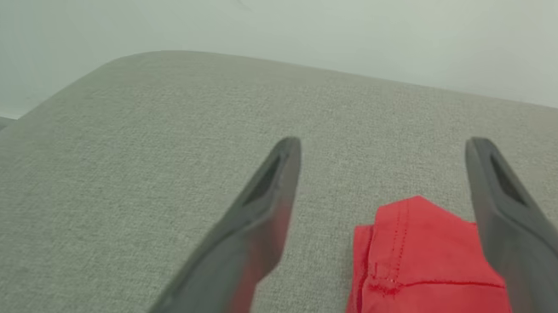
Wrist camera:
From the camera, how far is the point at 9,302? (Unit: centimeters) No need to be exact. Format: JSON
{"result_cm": 24}
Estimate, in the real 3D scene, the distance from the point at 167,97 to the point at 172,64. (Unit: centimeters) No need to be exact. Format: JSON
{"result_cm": 8}
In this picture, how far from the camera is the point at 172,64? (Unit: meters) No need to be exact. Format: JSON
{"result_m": 0.46}
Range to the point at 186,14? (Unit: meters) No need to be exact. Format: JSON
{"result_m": 0.63}
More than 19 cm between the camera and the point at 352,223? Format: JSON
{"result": true}
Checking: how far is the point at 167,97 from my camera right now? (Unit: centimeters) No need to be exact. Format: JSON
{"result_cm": 39}
